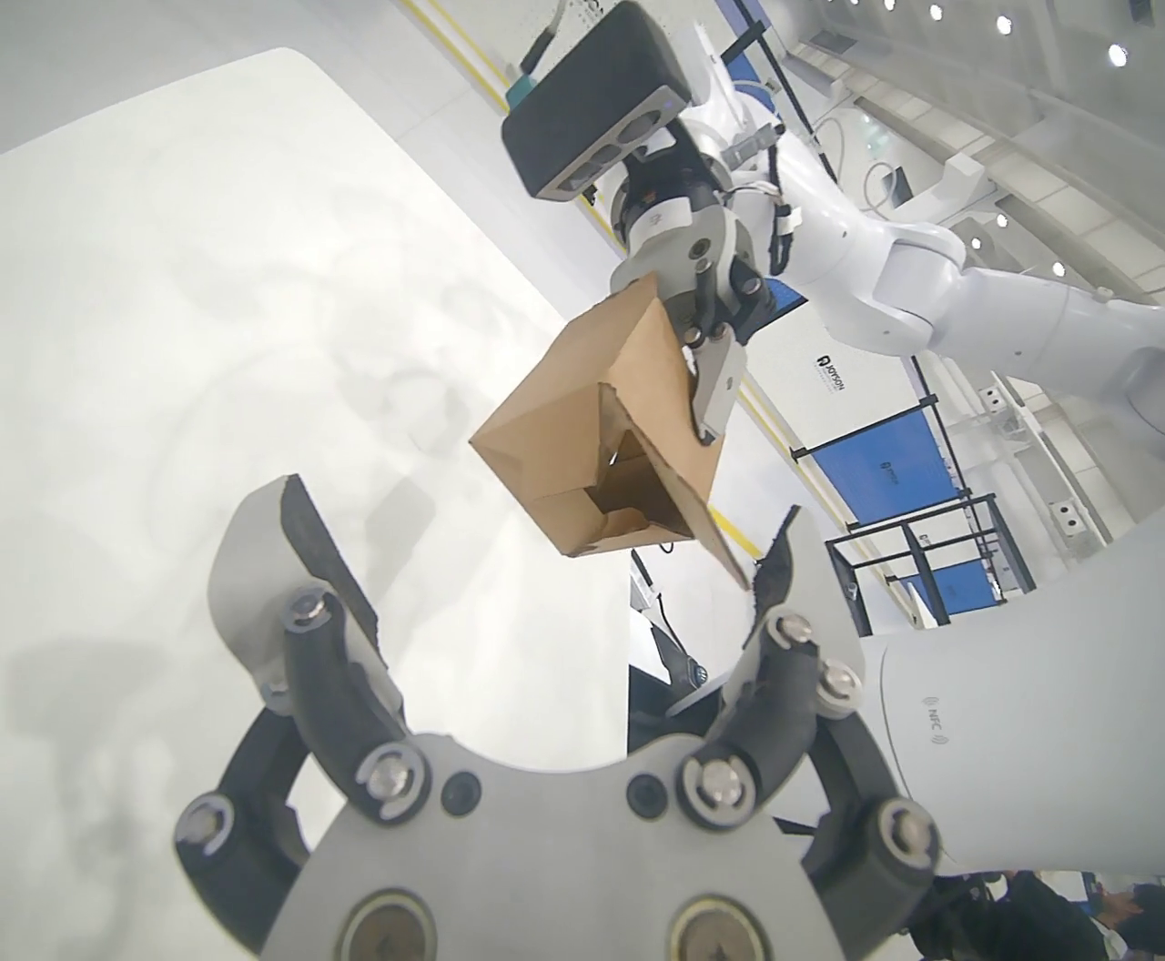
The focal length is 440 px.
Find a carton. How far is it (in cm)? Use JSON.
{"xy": [582, 410], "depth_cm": 15.7}
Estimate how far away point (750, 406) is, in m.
3.666
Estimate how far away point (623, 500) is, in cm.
19.8
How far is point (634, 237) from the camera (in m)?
0.238
